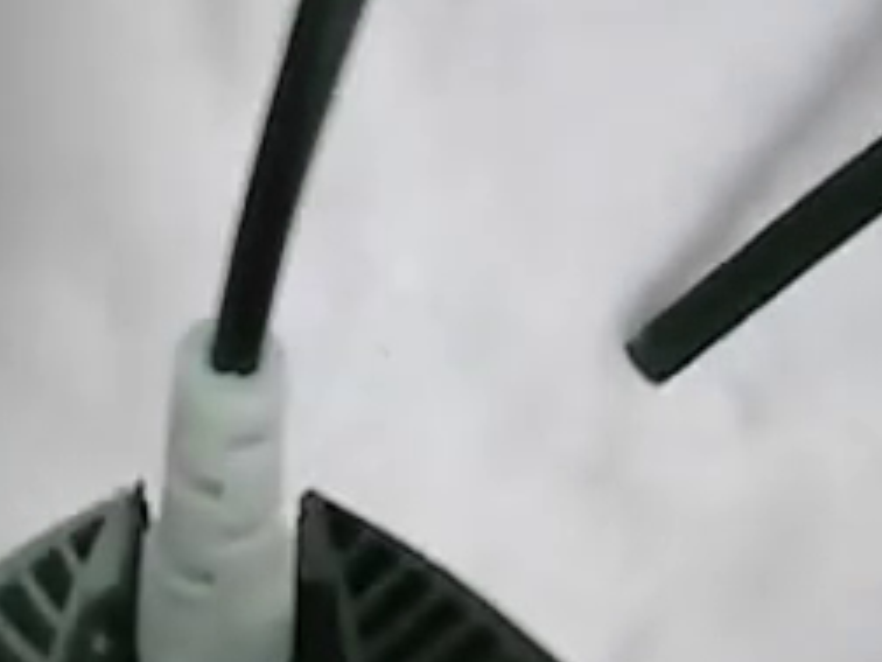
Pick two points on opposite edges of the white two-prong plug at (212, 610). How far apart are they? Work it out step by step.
Actual size ≈ 1.1 cm
Endpoints: (139, 604), (292, 618)
Size in pixels = √((292 − 139)² + (618 − 604)²) = 154 px
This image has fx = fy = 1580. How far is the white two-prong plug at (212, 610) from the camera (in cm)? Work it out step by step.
Depth = focal length × actual size / size in pixels = 1580 × 1.1 / 154 = 11.3 cm
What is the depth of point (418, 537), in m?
0.170
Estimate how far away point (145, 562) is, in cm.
11.8
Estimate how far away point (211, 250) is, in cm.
14.9
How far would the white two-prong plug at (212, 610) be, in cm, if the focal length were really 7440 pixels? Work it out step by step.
Depth = focal length × actual size / size in pixels = 7440 × 1.1 / 154 = 53.1 cm
